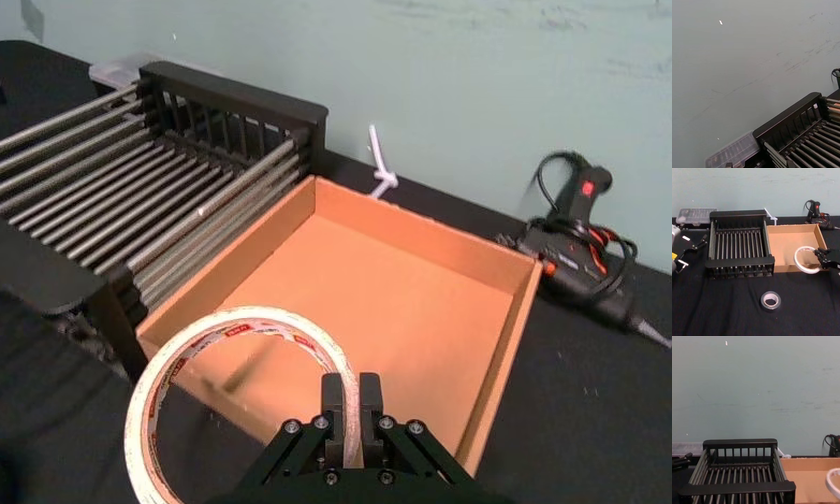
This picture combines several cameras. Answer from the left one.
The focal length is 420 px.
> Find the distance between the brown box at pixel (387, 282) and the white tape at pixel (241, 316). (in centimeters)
16.8 centimeters
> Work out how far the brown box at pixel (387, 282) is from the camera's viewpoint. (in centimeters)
33.7 centimeters
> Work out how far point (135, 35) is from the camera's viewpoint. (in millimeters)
577 millimeters
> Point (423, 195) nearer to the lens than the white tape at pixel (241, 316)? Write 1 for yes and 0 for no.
0
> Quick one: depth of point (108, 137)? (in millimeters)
412 millimeters
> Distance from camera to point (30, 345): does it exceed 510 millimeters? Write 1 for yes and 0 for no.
0
